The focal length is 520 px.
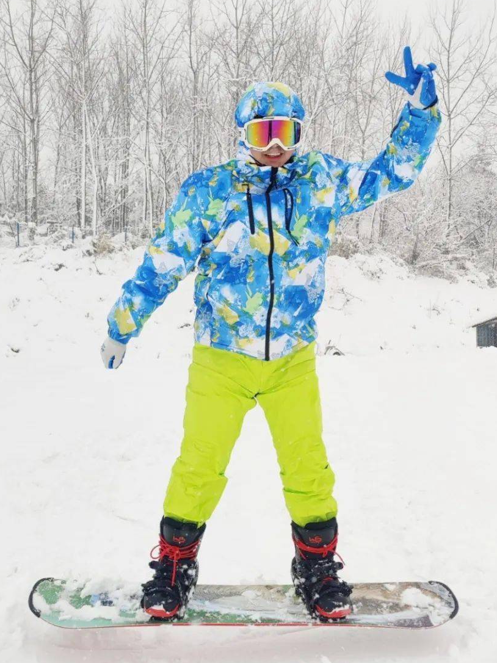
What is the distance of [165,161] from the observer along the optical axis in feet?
72.4

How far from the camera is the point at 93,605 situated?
190 cm

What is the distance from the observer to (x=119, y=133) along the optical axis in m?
24.5

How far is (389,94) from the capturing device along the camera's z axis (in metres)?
25.7

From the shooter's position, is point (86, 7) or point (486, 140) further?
point (486, 140)

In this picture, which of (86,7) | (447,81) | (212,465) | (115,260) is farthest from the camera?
(447,81)

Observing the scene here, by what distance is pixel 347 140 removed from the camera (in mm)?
22303

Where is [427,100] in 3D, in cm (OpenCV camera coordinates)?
(69, -89, 208)

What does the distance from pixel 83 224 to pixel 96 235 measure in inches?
75.2

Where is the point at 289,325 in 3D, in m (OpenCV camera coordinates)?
(0.16, -0.02, 1.99)

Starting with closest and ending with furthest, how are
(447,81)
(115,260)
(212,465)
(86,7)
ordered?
1. (212,465)
2. (115,260)
3. (86,7)
4. (447,81)

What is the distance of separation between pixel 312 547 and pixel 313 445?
386mm

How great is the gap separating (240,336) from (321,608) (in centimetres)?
103

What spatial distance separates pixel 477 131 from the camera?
25967 millimetres

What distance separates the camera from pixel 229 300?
197cm

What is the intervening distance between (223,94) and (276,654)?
21835mm

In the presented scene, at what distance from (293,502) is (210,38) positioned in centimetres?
2078

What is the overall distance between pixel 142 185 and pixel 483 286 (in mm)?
17447

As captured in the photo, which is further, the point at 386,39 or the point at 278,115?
the point at 386,39

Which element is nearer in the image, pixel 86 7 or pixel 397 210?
pixel 86 7

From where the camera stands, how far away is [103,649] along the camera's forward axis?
1783mm

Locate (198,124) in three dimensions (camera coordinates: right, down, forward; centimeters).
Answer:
(-214, -880, 2251)

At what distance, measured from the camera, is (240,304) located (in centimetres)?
196
